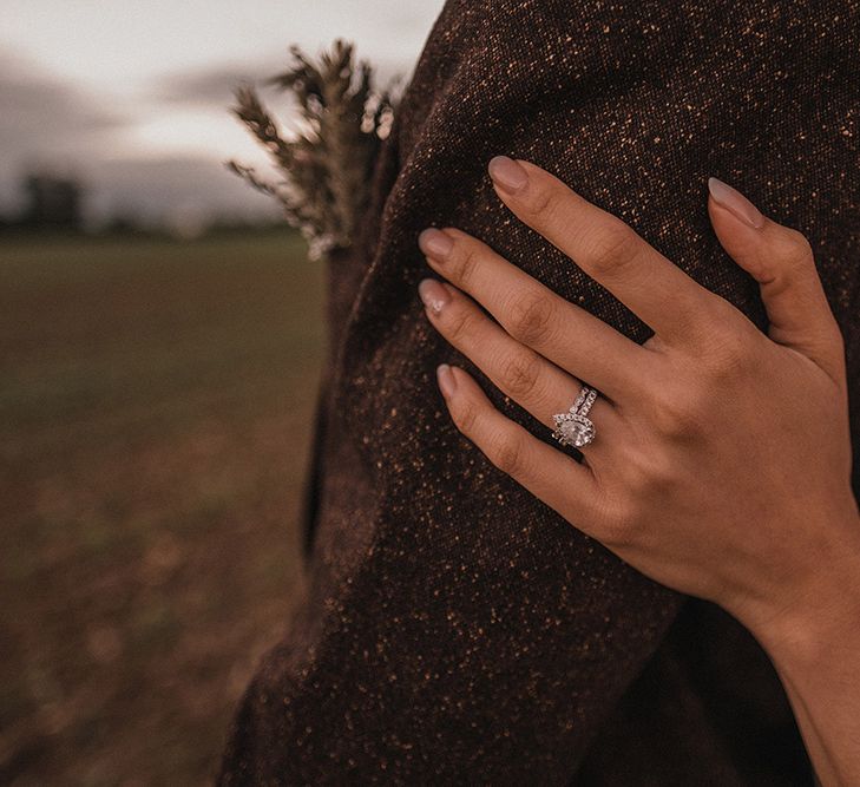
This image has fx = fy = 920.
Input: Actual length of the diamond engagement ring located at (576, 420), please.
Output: 19mm.
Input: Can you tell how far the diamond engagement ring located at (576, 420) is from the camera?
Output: 284mm.
